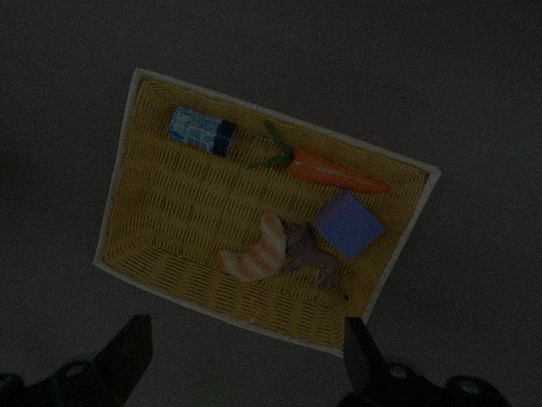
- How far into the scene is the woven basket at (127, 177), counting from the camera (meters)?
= 0.444
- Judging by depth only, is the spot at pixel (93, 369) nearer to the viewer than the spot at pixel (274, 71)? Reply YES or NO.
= YES
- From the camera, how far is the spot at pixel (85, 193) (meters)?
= 0.502
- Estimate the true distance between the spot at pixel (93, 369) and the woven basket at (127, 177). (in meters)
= 0.376
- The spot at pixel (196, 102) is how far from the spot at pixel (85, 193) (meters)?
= 0.239
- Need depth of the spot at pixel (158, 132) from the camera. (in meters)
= 0.455
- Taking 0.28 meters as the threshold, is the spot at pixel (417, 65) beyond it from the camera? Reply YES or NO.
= YES
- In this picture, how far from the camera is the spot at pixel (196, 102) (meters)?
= 0.417
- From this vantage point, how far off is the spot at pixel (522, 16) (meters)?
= 0.405
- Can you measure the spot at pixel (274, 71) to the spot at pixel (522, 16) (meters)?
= 0.314
